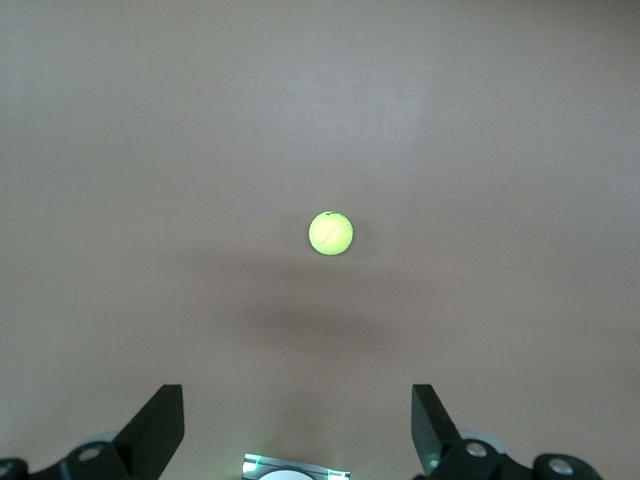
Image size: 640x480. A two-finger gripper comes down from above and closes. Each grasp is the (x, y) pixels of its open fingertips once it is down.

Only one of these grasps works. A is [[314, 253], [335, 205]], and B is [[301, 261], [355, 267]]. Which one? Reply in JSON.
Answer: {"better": "A", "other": "misses"}

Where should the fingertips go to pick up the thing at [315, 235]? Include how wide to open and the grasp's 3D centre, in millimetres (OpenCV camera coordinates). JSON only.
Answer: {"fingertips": [[303, 230], [358, 234]], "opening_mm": 86, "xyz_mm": [13, -18, 606]}

